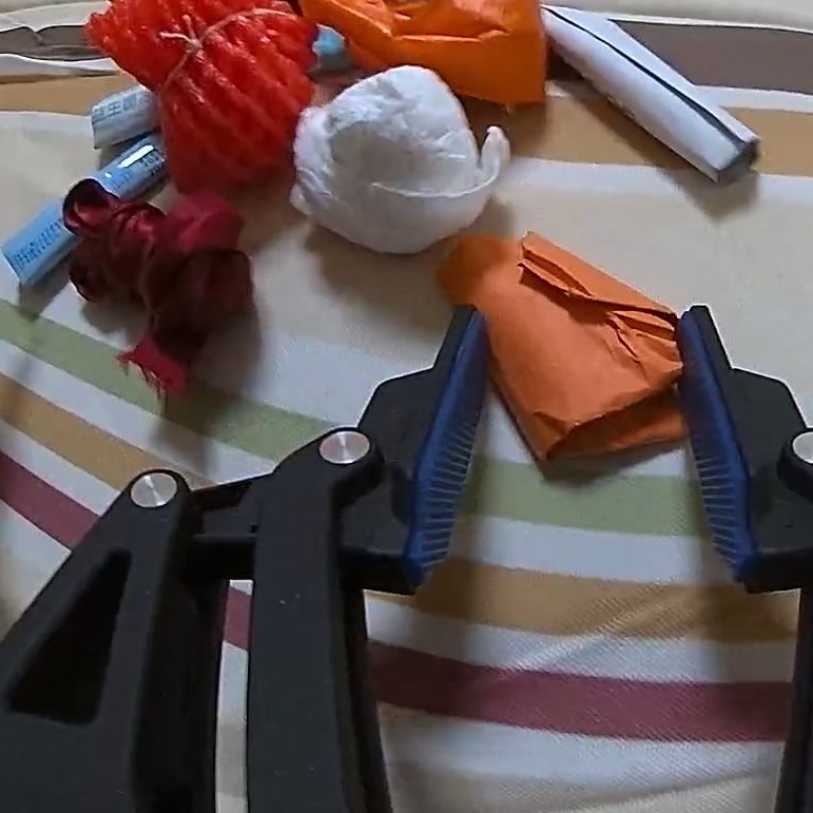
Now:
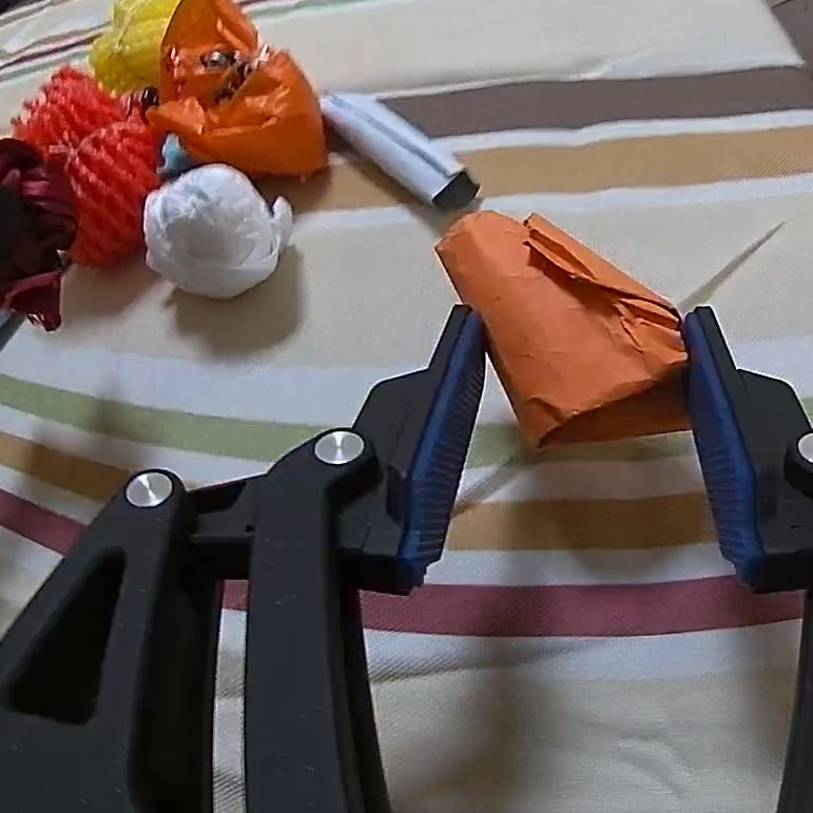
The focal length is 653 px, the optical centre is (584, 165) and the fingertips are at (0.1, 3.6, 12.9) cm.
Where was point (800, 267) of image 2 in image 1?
out of view
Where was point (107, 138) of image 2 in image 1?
[246, 26]
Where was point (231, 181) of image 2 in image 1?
[433, 84]
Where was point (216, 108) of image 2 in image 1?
[403, 3]
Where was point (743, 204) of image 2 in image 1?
out of view
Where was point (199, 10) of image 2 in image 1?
out of view
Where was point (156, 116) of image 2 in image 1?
[316, 3]
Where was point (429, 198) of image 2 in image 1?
[709, 165]
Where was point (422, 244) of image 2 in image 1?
[686, 223]
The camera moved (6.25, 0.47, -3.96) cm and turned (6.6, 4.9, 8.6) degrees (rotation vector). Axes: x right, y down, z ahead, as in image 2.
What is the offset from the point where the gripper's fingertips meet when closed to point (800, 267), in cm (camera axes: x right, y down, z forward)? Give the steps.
Match in image 1: out of view, so can't triangulate
Estimated depth ≈ 17.2 cm
Right of the camera ≈ 6.0 cm
Down from the camera ≈ 2.8 cm
Offset = (right, down, depth) − fingertips = (6.0, 2.8, 17.2) − (0.1, 3.6, 12.9) = (5.9, -0.8, 4.3) cm
Would closing now pinch that exact spot? no
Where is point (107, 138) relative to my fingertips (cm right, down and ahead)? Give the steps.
Match in image 1: (246, 26)
Lens distortion: too large to triangulate
Estimated depth ≈ 17.4 cm
Right of the camera ≈ -15.9 cm
Down from the camera ≈ -0.9 cm
Offset = (right, down, depth) − fingertips = (-15.9, -0.9, 17.4) − (0.1, 3.6, 12.9) = (-16.0, -4.5, 4.5) cm
Would closing now pinch that exact spot? no
